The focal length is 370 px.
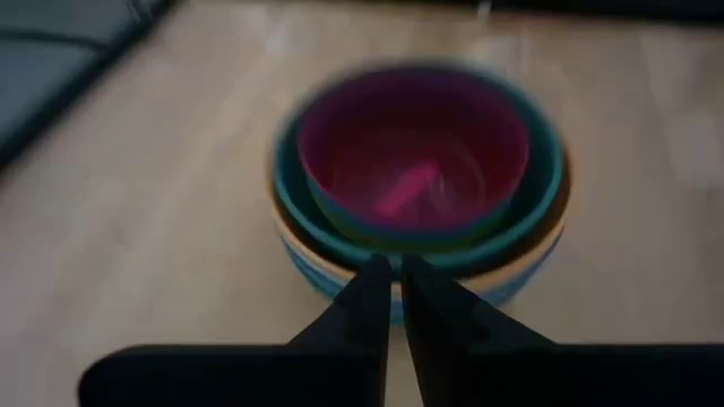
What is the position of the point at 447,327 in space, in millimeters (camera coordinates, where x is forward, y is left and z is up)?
(66, -15, -22)

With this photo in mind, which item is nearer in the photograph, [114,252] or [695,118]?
[114,252]

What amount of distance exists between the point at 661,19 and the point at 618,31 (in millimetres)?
62

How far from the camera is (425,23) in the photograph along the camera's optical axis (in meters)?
0.46

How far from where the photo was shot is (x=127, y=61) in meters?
0.45

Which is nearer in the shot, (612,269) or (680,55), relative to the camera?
(612,269)

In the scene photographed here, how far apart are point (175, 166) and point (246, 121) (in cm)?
8.0

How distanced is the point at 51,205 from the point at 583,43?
0.57 metres

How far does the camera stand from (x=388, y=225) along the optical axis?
170mm

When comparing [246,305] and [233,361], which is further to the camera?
[246,305]

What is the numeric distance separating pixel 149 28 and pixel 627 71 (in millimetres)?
586

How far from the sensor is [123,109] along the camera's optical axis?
39.4cm

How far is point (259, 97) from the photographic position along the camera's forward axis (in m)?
0.39

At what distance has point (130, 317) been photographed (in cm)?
26.2

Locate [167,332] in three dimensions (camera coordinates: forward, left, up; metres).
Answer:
(0.254, 0.137, -0.088)

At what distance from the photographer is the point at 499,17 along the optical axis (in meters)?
0.46

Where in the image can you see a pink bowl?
(413, 158)

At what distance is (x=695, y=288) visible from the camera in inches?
9.85
